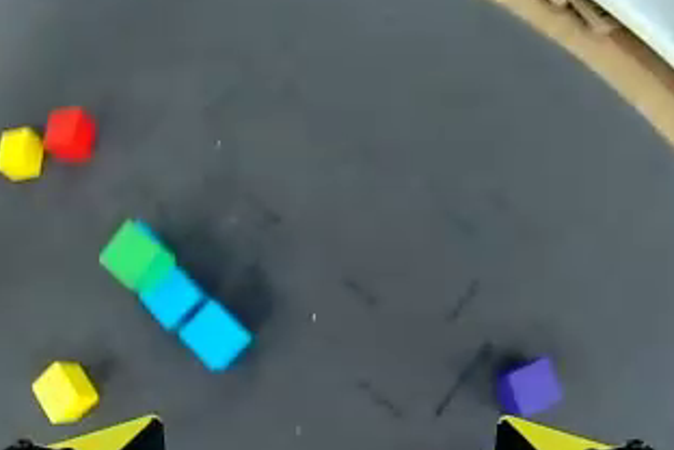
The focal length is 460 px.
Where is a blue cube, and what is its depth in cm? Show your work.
Pixel: (210, 334)
Opposite edges: (193, 316), (235, 357)
Span in the image = √((235 − 193)² + (357 − 316)²) = 59 px
Actual span ≈ 3.5 cm
Distance from the camera = focal length × actual span ÷ span in the image = 460 × 3.5 ÷ 59 = 27.3 cm
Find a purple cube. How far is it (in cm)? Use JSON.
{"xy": [528, 392], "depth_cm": 25.5}
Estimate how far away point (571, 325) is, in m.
0.298
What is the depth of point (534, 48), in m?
0.356
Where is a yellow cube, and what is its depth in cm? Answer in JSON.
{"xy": [65, 392], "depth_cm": 25.0}
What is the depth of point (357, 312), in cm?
29.8
